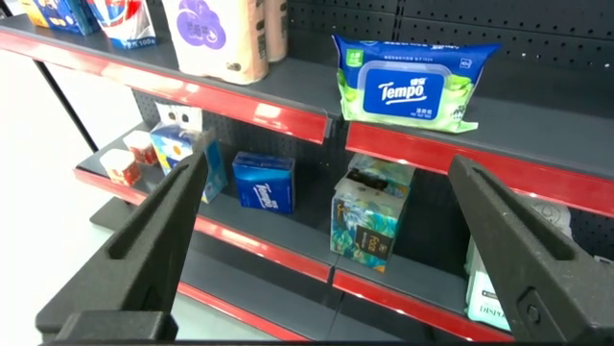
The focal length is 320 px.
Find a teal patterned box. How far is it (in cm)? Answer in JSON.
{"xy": [372, 216], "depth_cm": 59.6}
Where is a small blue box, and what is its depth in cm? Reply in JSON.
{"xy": [264, 183], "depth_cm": 76.0}
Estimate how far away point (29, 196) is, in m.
1.621
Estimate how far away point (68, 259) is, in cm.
139.4
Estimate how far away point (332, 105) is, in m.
0.456
